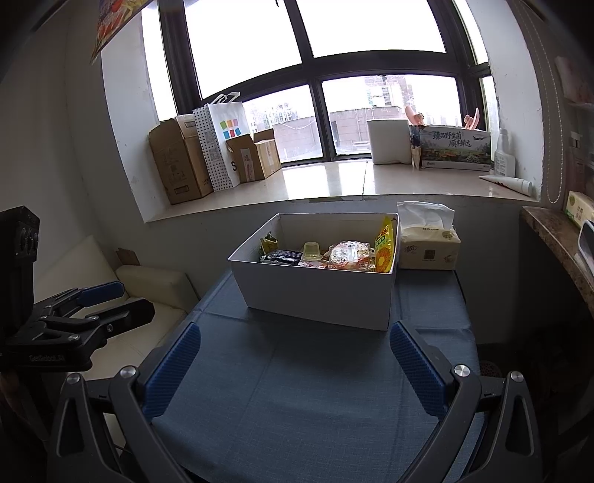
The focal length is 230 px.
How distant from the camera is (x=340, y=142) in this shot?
3.237ft

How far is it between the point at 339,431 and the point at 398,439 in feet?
0.254

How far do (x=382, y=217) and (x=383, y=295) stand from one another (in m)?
0.205

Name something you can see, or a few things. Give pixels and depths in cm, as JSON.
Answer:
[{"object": "small jelly cup", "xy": [312, 251], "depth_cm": 47.5}, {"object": "dark packet", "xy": [282, 256], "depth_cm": 41.3}, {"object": "tissue box", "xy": [429, 249], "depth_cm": 40.7}, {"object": "green packet", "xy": [268, 243], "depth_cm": 47.2}, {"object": "blue-clothed table", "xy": [297, 401], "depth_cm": 27.3}, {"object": "yellow packet", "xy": [384, 247], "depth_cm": 36.1}]

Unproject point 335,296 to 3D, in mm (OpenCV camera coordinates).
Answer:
(66, 61, 341)

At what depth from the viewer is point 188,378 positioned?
0.331 meters

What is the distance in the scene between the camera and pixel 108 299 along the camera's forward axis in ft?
0.603

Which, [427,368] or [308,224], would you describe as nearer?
[427,368]

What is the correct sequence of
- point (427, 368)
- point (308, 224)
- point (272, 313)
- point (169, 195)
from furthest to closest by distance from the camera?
point (169, 195) > point (308, 224) > point (272, 313) > point (427, 368)

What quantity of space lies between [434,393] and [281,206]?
596mm

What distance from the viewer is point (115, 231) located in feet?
3.313

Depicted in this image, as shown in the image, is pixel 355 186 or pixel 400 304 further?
pixel 355 186

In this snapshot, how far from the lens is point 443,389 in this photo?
2.24 inches

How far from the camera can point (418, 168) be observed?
2.168ft

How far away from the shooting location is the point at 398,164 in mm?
760

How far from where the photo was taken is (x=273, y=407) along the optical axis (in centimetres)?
27.1

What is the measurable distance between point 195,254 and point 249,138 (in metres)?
0.519

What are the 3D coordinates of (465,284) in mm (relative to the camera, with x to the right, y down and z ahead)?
(523, 83, 543)
